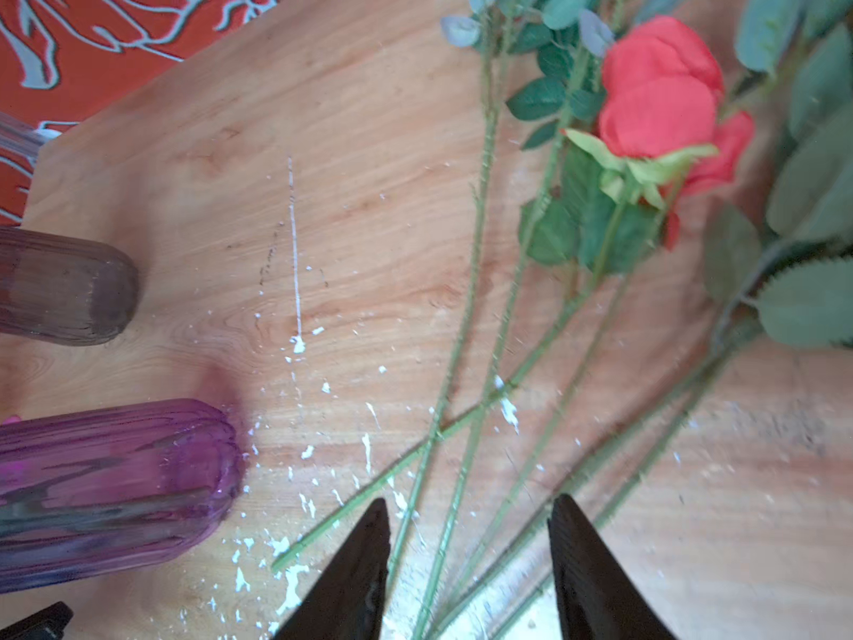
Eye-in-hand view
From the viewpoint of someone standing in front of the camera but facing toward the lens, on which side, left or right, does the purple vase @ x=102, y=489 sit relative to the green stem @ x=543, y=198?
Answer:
right
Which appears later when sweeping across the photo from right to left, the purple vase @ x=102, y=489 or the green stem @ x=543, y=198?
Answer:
the purple vase
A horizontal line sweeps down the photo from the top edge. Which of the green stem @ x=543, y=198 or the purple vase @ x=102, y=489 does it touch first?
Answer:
the green stem
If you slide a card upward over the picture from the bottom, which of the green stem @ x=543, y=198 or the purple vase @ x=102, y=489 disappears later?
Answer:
the green stem
